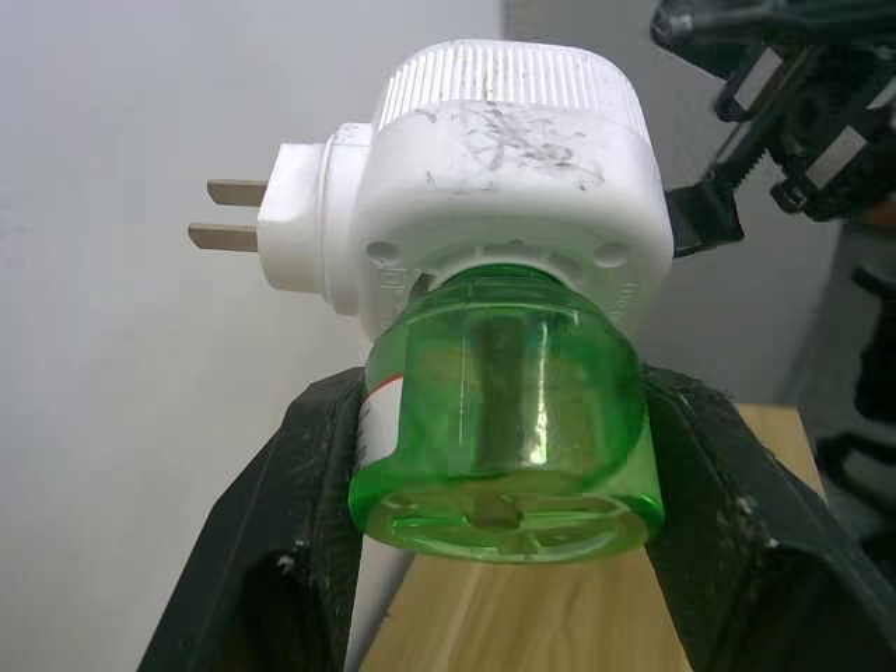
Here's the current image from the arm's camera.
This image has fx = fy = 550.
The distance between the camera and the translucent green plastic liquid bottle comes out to 62 millimeters.
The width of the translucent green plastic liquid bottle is 37 millimeters.
